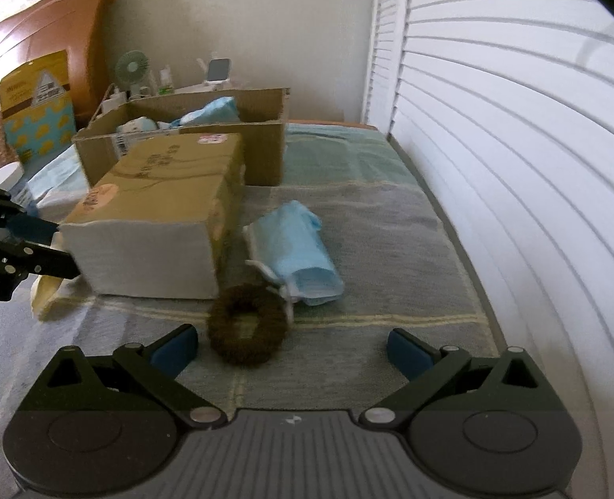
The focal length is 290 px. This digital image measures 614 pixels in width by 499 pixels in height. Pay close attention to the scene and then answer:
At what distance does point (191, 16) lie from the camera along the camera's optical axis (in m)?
0.68

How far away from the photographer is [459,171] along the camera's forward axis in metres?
0.25

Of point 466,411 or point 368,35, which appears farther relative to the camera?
point 368,35

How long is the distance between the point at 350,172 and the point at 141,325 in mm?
238

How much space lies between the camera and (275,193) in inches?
10.28

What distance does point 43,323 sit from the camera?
5.43 inches

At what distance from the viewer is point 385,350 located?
5.76 inches

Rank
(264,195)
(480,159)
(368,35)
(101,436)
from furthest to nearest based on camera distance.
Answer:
(368,35), (264,195), (480,159), (101,436)

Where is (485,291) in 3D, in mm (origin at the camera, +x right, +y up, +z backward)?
(137, -31, -195)

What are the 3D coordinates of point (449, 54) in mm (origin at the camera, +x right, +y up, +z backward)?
(153, 206, -235)

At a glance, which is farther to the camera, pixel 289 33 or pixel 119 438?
pixel 289 33

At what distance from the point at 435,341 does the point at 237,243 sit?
0.14 m

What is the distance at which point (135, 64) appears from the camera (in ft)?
1.95

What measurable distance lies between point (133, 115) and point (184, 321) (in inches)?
13.05

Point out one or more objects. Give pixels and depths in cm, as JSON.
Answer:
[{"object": "tan box", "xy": [157, 211], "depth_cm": 13.5}, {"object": "scrunchie", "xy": [245, 327], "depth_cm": 15.2}, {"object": "light blue folded cloth", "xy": [300, 252], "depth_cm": 15.0}, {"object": "bed cover", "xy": [383, 234], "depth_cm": 21.5}]

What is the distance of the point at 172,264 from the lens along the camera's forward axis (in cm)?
14.6

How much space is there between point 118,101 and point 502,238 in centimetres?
97.0

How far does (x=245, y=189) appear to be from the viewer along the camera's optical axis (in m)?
0.26
